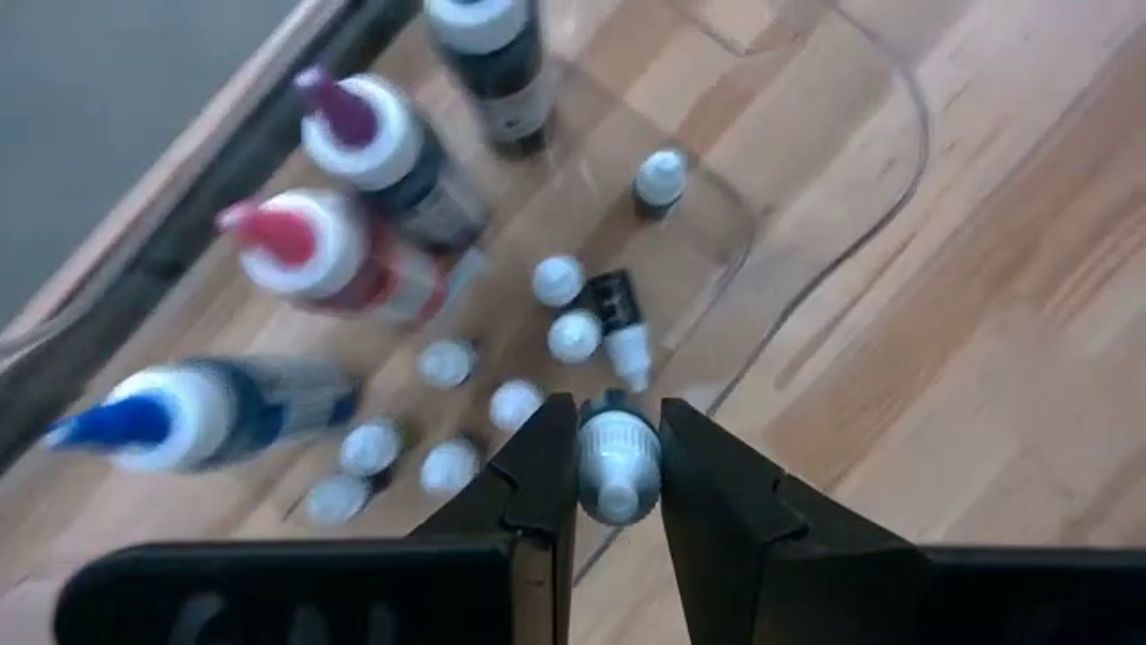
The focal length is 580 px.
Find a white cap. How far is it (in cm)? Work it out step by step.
Pixel: (559, 275)
Opposite edges: (532, 282), (582, 282)
Span in pixels = 582 - 532 = 50 px
True span ~ 2.0 cm
Distance = focal length * true span / span in pixels = 580 * 2.0 / 50 = 23.2 cm
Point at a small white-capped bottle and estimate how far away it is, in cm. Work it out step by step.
Pixel: (520, 396)
Opposite edges: (493, 423), (532, 384)
Span in pixels = sqrt((532 - 493)**2 + (423 - 384)**2) = 55 px
True span ~ 2.0 cm
Distance = focal length * true span / span in pixels = 580 * 2.0 / 55 = 21.1 cm
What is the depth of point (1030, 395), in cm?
23.8
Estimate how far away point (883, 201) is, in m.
0.245
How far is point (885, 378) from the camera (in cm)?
24.2
